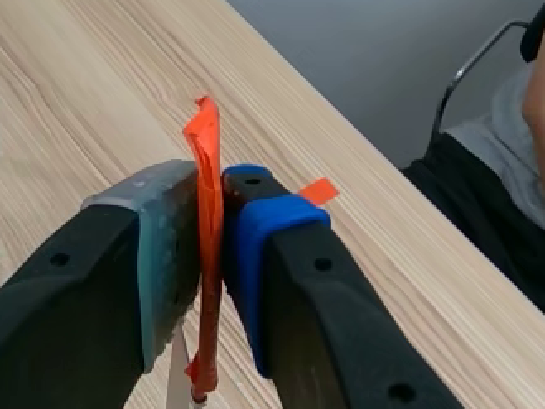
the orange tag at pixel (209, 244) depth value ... 12.0 centimeters.
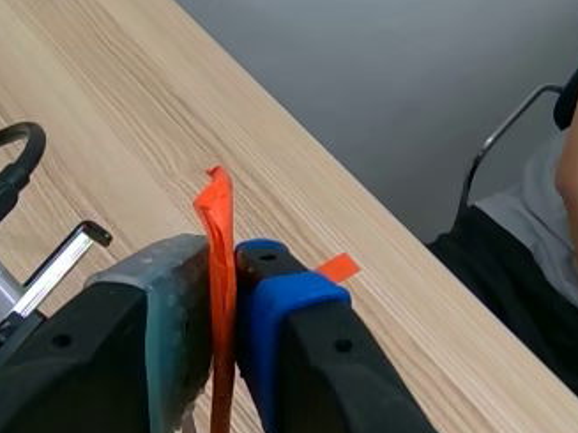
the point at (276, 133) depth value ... 61.9 centimeters.
